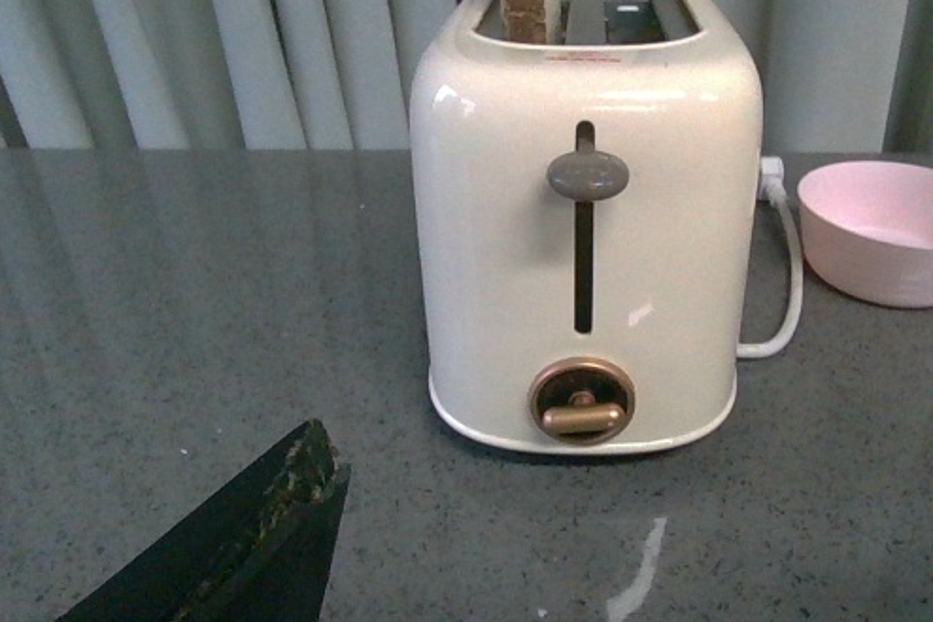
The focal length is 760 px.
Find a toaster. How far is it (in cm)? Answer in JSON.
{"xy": [586, 167], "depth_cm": 21.8}
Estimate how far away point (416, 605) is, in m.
0.253
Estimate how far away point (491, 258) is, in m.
0.258
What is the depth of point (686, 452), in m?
0.317
